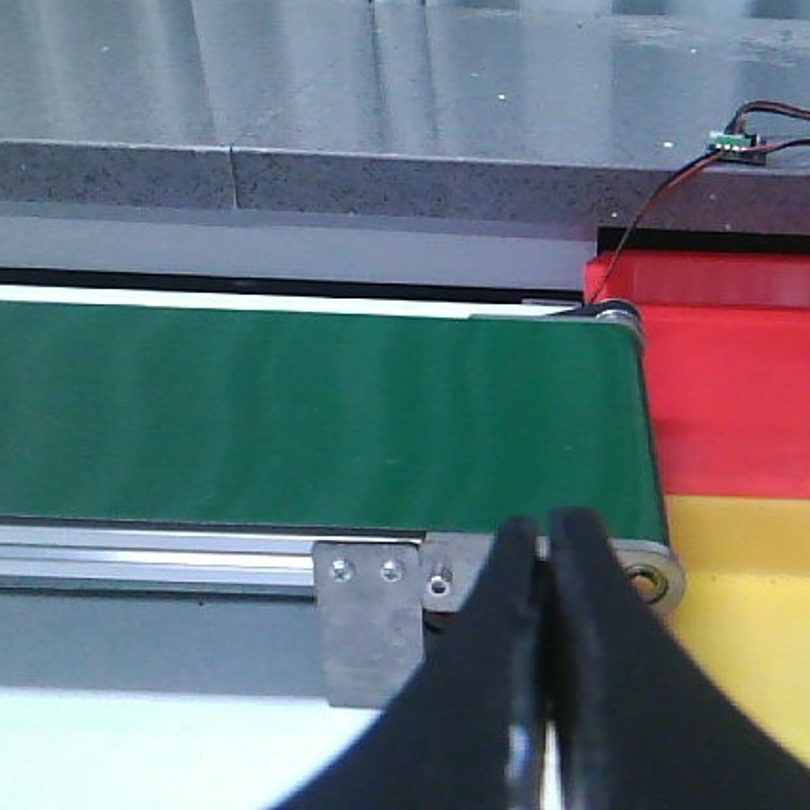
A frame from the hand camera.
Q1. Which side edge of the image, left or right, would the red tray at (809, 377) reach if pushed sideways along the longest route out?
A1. left

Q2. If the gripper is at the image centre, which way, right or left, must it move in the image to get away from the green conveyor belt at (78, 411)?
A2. right

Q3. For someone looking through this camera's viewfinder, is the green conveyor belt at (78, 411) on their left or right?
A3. left

